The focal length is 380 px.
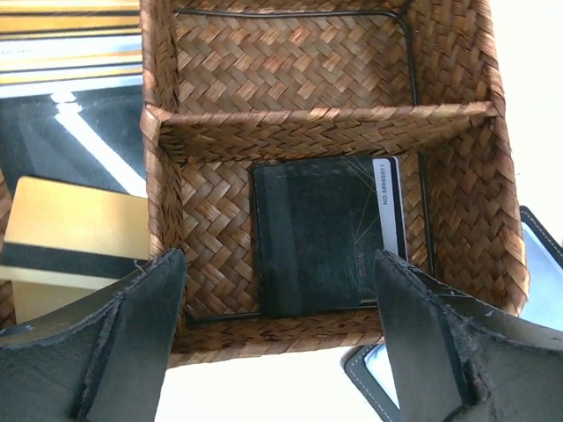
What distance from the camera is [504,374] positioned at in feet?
0.20

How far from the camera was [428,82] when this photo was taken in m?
0.23

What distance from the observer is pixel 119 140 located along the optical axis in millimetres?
204

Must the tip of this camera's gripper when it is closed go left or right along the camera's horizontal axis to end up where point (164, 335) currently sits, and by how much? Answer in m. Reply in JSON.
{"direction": "left", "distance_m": 0.036}

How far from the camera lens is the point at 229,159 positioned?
22.2 cm

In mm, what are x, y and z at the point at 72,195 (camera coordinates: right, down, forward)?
(-112, -8, 201)

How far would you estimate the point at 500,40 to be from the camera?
25.8 centimetres

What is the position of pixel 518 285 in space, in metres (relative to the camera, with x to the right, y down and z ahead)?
(0.103, 0.032, 0.165)

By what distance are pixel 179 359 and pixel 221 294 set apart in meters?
0.06

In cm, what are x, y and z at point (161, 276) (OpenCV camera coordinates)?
(-3.7, 2.0, 11.8)

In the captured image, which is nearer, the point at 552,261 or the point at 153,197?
the point at 153,197

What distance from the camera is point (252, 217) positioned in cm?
22.4

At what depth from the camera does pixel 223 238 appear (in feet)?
0.73

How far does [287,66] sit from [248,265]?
0.13 metres

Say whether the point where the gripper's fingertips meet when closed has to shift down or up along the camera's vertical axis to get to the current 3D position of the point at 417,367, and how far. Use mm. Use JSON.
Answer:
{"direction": "down", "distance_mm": 22}

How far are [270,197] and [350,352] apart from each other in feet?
0.34

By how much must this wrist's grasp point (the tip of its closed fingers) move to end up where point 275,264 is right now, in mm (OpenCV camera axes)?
(-2, 11, 67)

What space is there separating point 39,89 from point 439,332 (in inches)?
8.73

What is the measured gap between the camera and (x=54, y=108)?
0.20 metres

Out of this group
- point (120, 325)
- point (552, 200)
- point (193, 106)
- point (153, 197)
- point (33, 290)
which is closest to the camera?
point (120, 325)

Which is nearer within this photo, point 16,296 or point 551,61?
point 16,296

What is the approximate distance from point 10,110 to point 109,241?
0.09 meters

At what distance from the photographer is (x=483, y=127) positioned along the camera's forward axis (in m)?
0.18

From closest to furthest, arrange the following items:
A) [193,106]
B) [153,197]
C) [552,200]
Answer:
[153,197], [193,106], [552,200]

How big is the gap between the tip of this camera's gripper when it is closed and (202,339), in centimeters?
6.6

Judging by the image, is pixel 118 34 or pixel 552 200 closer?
pixel 118 34

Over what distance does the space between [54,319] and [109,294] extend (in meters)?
0.02
